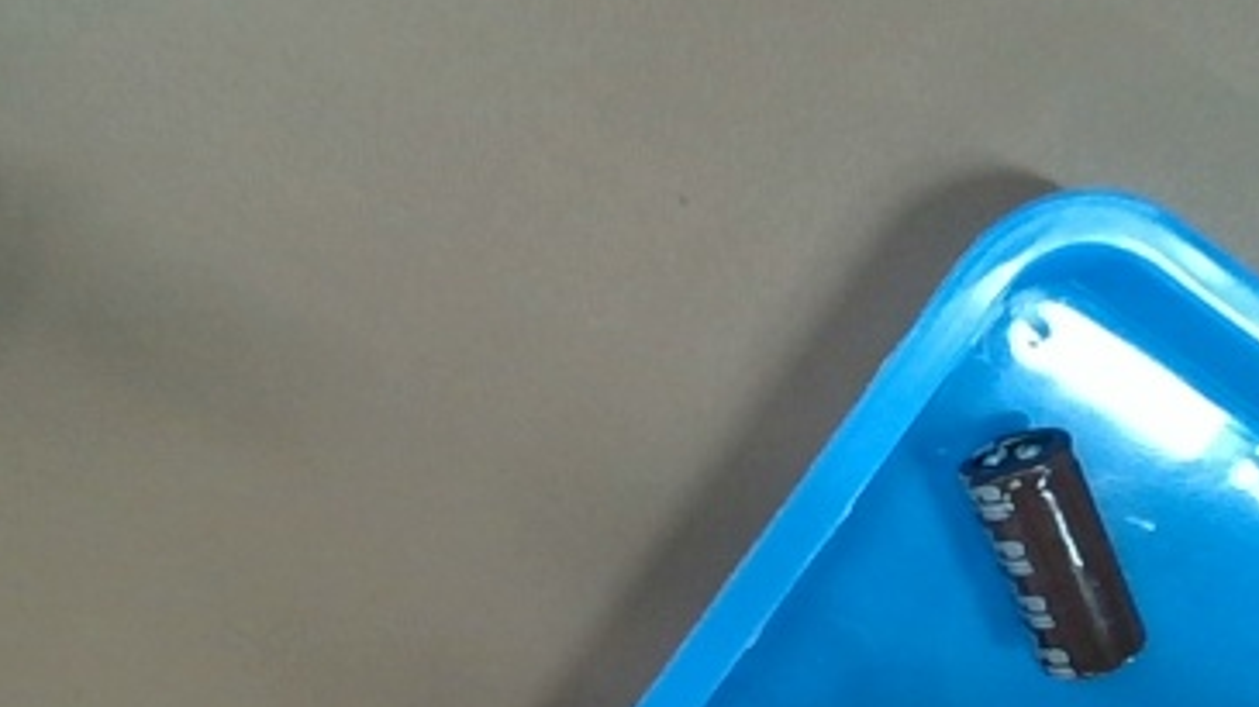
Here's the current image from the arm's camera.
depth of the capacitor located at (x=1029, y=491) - 34 cm.
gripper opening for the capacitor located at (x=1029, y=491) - 3 cm.
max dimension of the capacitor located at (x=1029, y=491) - 7 cm.
